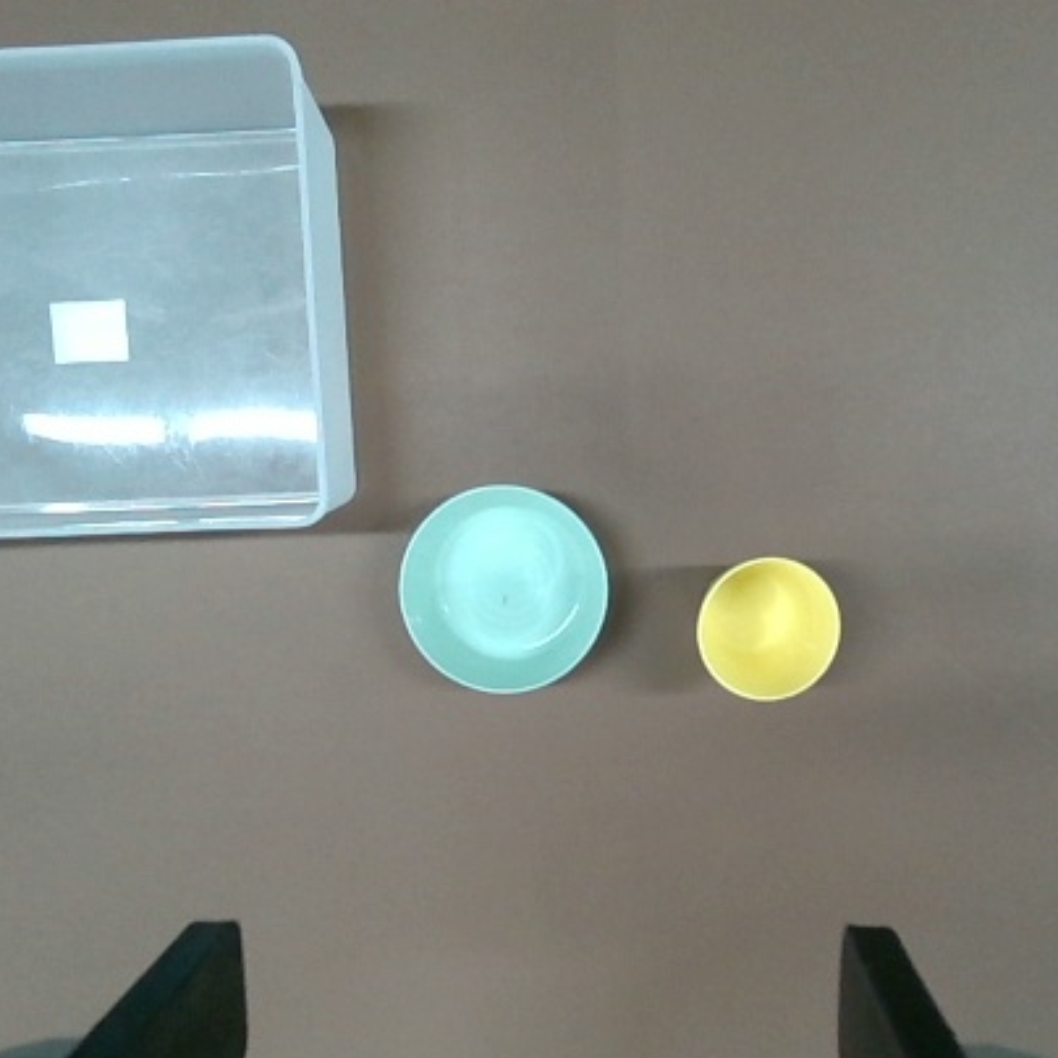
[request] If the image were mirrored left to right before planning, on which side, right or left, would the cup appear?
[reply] left
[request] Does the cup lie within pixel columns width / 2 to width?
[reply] yes
